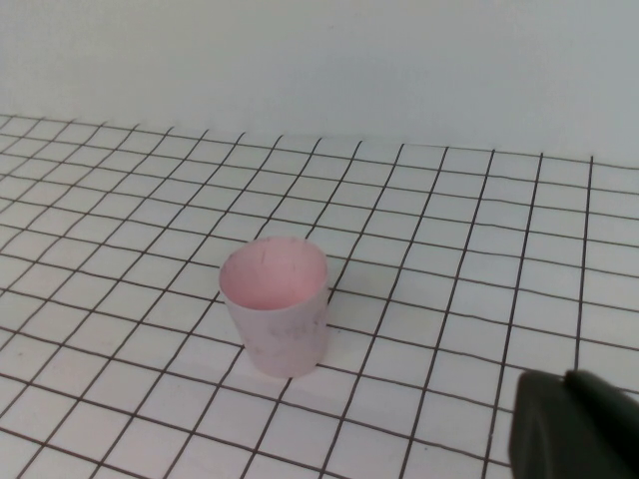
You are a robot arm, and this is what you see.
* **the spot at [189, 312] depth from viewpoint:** 20.2 inches
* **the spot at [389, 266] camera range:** 21.1 inches
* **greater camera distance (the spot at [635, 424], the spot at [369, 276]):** The spot at [369, 276]
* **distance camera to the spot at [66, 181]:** 26.6 inches
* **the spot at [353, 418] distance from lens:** 16.8 inches
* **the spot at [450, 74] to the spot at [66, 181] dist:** 16.9 inches
